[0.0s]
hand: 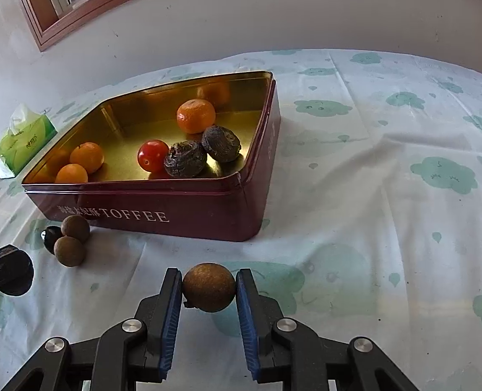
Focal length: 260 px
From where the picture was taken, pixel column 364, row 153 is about 20.3 centimetres away.
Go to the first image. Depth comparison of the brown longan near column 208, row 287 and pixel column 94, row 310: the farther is pixel column 94, row 310.
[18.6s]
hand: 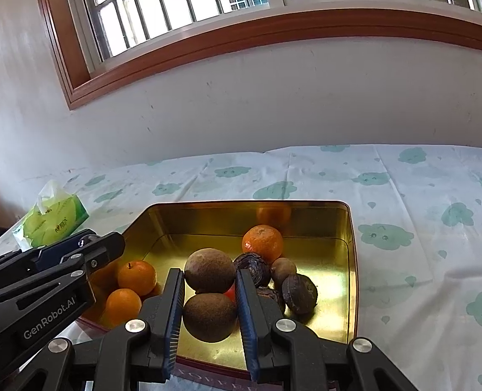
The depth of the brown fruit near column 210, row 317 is 10.0 centimetres.
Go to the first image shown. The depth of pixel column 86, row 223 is 18.4 centimetres.
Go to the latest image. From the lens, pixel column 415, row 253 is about 22.0 centimetres away.
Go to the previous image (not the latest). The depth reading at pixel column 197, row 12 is 53.1 centimetres.
